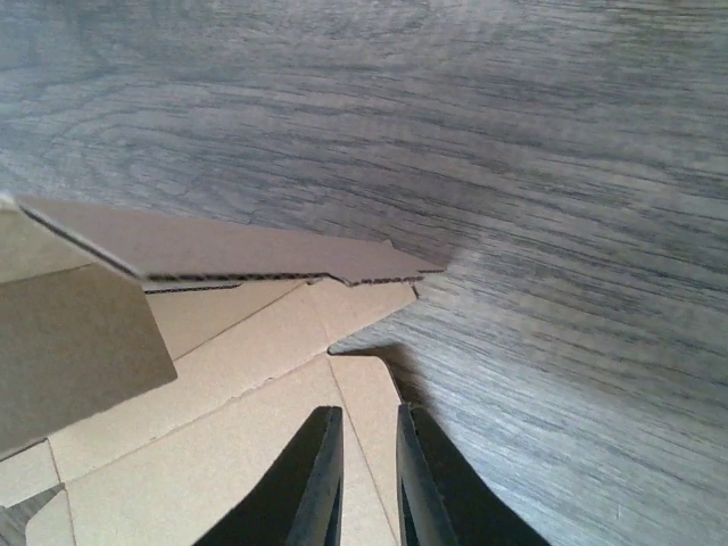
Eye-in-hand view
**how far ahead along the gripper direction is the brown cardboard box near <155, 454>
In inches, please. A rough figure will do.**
3 inches or so.

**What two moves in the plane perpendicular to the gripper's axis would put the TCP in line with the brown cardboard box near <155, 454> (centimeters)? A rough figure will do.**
It's 10 centimeters left and 10 centimeters down in the gripper's frame.

